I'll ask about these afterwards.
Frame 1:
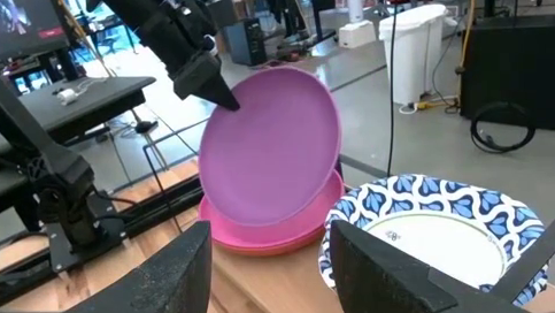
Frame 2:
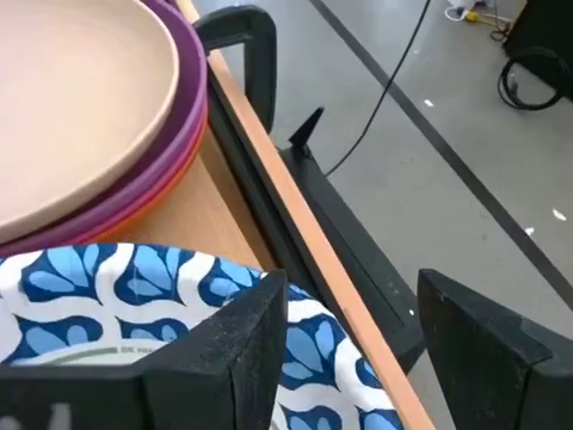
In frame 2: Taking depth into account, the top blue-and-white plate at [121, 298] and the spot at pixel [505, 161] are 1.7 m apart.
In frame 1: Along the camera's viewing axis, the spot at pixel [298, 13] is 4.9 m out.
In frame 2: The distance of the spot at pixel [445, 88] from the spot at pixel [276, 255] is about 1.8 m.
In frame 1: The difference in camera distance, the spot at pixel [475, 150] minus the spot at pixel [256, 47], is -2.7 m.
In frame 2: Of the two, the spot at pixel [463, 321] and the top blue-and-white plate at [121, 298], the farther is the top blue-and-white plate at [121, 298].
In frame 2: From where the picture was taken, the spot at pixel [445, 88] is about 1.8 m away.
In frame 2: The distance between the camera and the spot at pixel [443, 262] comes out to 1.2 m.
